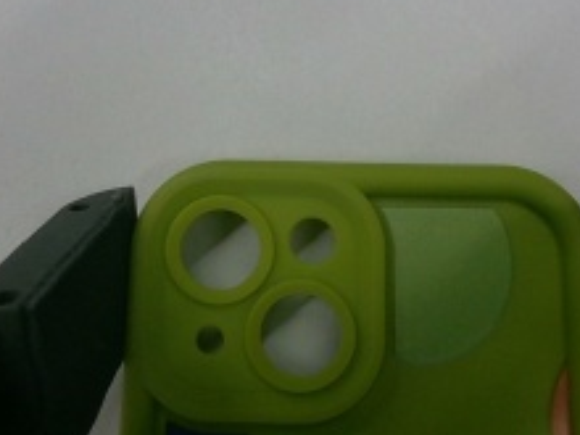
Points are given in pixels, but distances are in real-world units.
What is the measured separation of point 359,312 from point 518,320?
0.075 ft

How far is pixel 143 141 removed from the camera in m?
0.112

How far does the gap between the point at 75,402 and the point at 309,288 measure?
0.107 ft

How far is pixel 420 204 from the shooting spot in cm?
8.3

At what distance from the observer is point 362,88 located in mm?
112

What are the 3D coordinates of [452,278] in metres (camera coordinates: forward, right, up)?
(0.082, 0.023, -0.009)

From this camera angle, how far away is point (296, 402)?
0.081 metres

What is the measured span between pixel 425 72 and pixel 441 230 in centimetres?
4.3

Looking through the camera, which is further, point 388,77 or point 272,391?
point 388,77

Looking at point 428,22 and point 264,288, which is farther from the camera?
point 428,22

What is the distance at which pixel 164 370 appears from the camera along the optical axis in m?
0.082

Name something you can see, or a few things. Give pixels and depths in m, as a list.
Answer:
- phone case (359, 299): 0.081 m

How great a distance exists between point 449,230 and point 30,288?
0.181 ft

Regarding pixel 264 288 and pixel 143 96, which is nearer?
pixel 264 288

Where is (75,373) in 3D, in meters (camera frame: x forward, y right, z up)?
(0.070, -0.026, -0.018)

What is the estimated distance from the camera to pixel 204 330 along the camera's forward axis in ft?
0.273

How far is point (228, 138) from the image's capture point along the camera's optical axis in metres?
0.111

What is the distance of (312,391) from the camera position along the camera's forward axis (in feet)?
0.263
